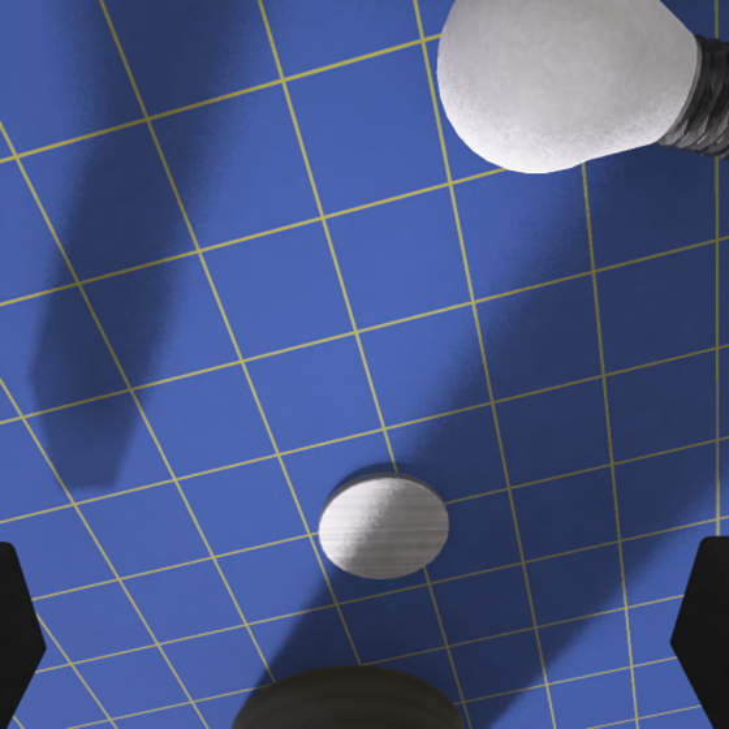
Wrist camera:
Prompt: Q: distance between the bulb located at x=579, y=81 and the coin located at x=383, y=525?
Response: Approximately 0.077 metres

Prompt: what depth is the bulb located at x=579, y=81 at
Response: Approximately 0.062 metres

Prompt: In this photo, does the coin located at x=383, y=525 lie less than 0.2 metres from the point the shot was taken from? True or false?
Response: True

